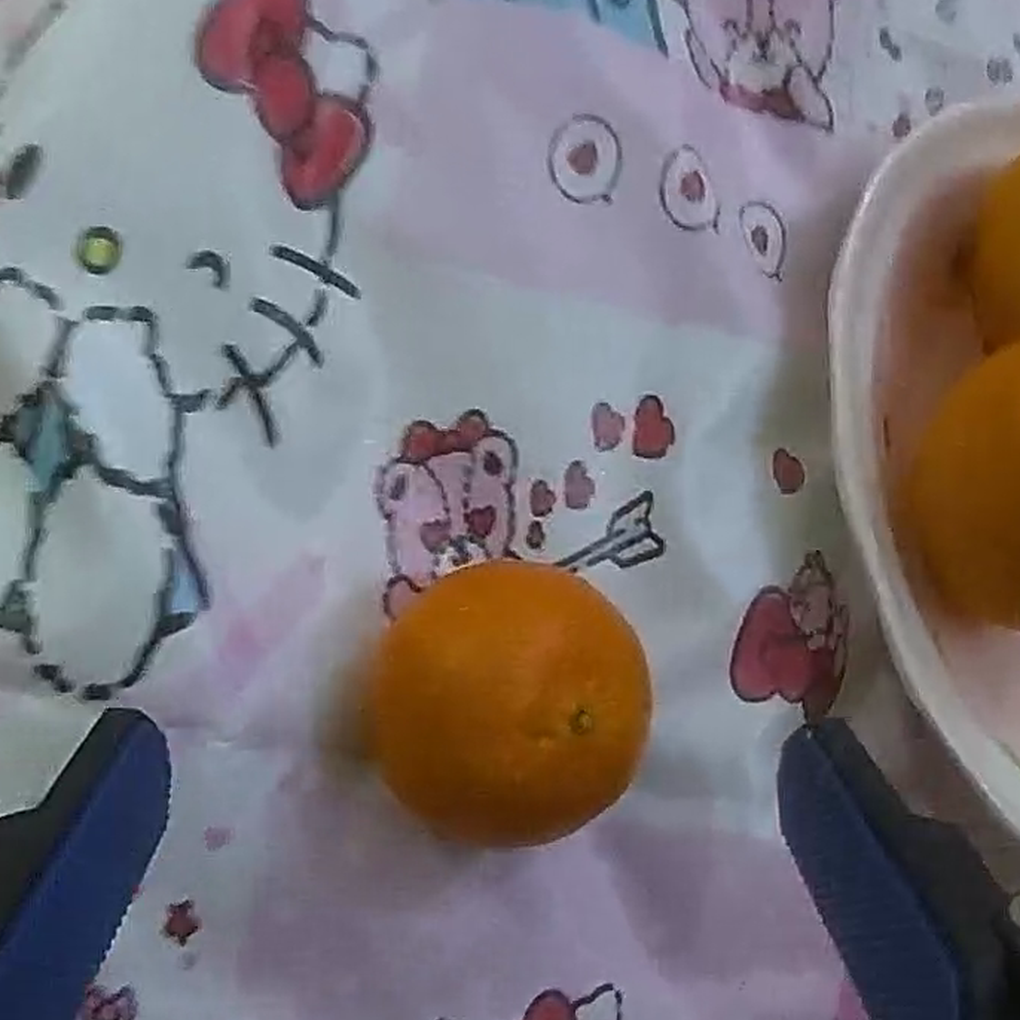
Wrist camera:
**Question:** If the robot picked up the orange at [510, 699], which horizontal direction would it need to carry it to reach the pink Hello Kitty cloth at [296, 55]?
**Answer:** left

**Question:** is the orange at [510, 699] less than 1.7 cm across
Answer yes or no.
**Answer:** no

**Question:** Direction in the image for moving the orange at [510, 699] to the pink Hello Kitty cloth at [296, 55]? Answer up or down.
**Answer:** up

